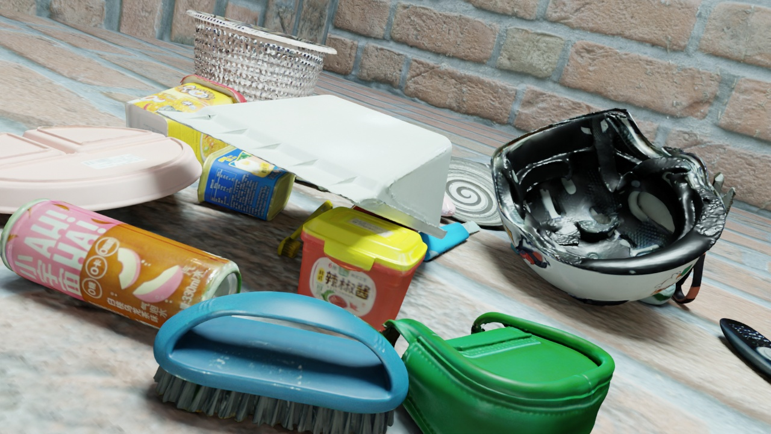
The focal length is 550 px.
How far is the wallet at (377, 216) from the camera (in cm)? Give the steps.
Opposite edges: (351, 207), (418, 231)
Actual size parallel to the image plane ≈ 9.0 cm
Size in pixels = sqrt((418 - 351)^2 + (231 - 207)^2) = 71 px
Distance from the camera = focal length * actual size / size in pixels = 550 * 9.0 / 71 = 69.7 cm
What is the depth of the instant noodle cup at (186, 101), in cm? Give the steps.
Opposite edges: (135, 99), (227, 146)
Actual size parallel to the image plane ≈ 13.4 cm
Size in pixels = sqrt((227 - 135)^2 + (146 - 99)^2) = 103 px
Distance from the camera = focal length * actual size / size in pixels = 550 * 13.4 / 103 = 71.6 cm
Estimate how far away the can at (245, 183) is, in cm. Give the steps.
Opposite edges: (202, 169), (290, 194)
Actual size parallel to the image plane ≈ 10.6 cm
Size in pixels = sqrt((290 - 202)^2 + (194 - 169)^2) = 91 px
Distance from the camera = focal length * actual size / size in pixels = 550 * 10.6 / 91 = 64.1 cm
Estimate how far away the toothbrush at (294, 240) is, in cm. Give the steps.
Opposite edges: (325, 200), (283, 256)
Actual size parallel to the image plane ≈ 7.8 cm
Size in pixels = sqrt((325 - 283)^2 + (256 - 200)^2) = 70 px
Distance from the camera = focal length * actual size / size in pixels = 550 * 7.8 / 70 = 61.3 cm
